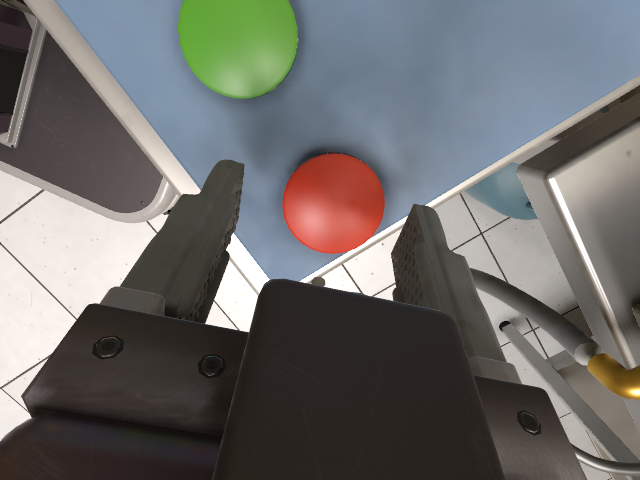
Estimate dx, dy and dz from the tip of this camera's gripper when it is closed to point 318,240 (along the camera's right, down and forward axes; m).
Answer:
(-0.002, 0.012, 0.033)

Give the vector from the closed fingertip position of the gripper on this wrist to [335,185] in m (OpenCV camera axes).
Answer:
(0.006, -0.014, 0.024)

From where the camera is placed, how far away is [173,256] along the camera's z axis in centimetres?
9.7

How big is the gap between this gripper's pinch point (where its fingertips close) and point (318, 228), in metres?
0.03

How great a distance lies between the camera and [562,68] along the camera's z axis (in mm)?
176

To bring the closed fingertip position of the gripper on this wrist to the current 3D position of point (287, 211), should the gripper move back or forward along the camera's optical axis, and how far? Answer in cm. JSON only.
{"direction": "forward", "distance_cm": 2.8}

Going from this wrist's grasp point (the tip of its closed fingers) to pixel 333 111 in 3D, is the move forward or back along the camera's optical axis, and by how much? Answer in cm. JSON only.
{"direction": "forward", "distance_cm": 2.2}

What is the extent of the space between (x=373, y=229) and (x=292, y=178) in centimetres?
4.8

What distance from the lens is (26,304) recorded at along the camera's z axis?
3.800 ft

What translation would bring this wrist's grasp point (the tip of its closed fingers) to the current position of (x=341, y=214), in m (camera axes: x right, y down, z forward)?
(0.009, -0.001, 0.029)

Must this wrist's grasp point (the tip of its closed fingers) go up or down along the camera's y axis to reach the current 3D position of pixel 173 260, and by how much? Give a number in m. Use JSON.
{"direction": "down", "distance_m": 0.017}

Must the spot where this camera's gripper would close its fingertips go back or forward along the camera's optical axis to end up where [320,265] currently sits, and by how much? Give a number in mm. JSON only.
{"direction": "forward", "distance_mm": 48}

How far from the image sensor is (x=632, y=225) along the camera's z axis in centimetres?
21.1

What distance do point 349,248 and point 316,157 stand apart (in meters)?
0.05

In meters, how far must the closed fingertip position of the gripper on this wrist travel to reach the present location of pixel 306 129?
0.05

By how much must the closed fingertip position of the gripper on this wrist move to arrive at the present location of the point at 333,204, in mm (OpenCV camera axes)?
(5, -6, 27)

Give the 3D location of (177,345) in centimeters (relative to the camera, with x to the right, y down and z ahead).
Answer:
(-2.6, 1.9, 6.8)

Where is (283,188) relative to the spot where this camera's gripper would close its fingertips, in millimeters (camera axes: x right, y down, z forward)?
(-20, -14, 34)

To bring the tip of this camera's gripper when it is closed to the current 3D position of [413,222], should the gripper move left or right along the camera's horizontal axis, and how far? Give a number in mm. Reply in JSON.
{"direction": "right", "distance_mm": 36}

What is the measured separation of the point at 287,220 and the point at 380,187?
0.05 metres
